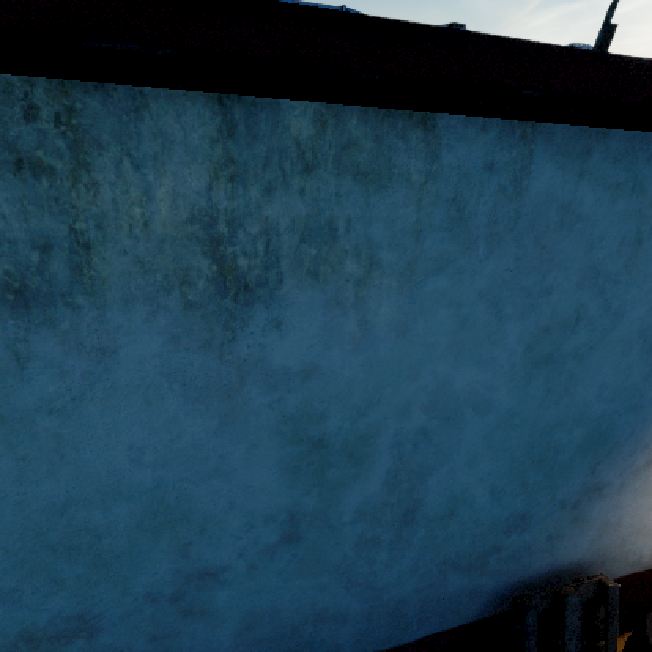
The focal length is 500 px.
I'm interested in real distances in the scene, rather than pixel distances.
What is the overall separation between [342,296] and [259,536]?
4.25ft

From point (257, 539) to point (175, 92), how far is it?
1.99m

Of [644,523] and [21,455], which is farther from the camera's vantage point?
[644,523]

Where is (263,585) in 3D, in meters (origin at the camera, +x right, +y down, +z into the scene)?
(-0.33, 1.38, 2.63)

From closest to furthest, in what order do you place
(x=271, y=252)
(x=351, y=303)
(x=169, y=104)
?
(x=169, y=104), (x=271, y=252), (x=351, y=303)

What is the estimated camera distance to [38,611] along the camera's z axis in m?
2.29

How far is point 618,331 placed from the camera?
2.68m

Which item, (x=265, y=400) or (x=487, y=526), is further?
(x=487, y=526)

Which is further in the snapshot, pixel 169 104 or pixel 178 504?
pixel 178 504

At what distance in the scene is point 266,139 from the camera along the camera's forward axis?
1.82 meters

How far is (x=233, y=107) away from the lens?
1758 millimetres

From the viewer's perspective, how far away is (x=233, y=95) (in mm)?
1744

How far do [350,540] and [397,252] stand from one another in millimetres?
1600

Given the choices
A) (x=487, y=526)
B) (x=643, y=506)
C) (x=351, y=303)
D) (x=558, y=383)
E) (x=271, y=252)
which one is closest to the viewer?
(x=271, y=252)

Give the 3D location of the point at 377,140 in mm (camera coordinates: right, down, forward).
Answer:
(197, -690, 1929)

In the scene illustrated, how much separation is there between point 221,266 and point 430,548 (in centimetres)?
210

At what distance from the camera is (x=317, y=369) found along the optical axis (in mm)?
2227

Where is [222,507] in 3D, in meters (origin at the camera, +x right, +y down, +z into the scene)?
(-0.48, 0.86, 2.36)

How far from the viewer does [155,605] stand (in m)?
2.47

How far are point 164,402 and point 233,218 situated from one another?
31.3 inches

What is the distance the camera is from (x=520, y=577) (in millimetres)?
3308

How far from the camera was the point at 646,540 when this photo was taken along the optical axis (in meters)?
3.62

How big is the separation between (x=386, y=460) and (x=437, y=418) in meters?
0.34
